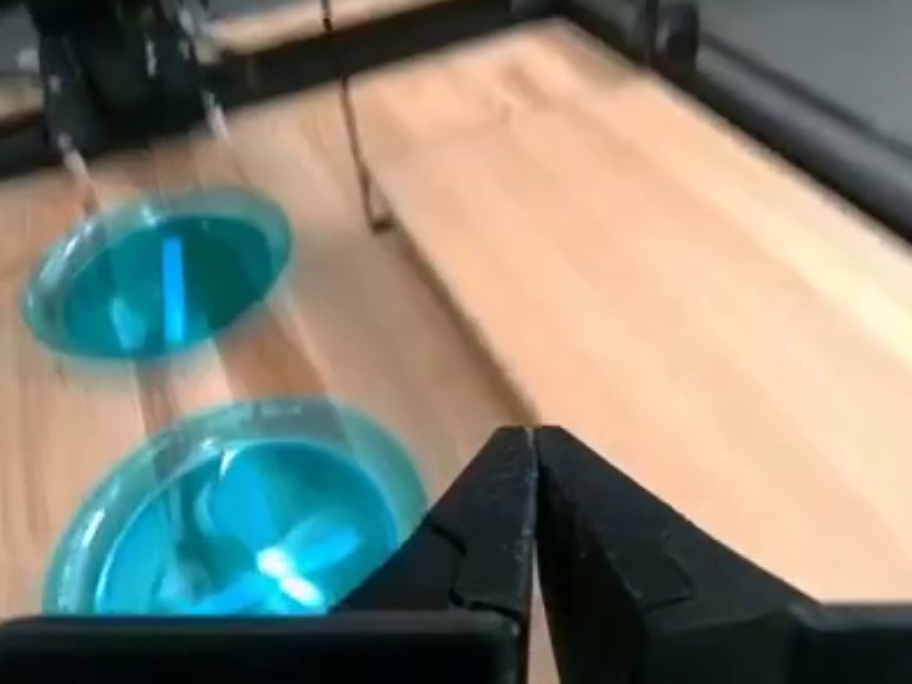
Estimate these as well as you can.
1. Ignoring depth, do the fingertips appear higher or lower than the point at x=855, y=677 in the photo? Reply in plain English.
The fingertips are higher in the photo.
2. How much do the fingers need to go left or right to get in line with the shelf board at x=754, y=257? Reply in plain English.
Lining my fingers up with the shelf board at x=754, y=257 takes a sideways move of 0.129 m right.
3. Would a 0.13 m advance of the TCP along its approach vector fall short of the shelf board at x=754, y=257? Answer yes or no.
yes
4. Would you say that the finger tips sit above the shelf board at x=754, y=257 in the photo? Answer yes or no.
No.
